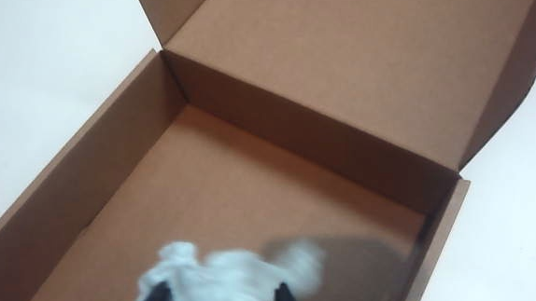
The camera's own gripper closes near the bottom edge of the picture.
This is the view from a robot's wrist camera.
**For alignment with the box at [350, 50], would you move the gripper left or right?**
Right.

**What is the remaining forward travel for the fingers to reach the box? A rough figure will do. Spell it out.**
One hundred seventy-seven millimetres.

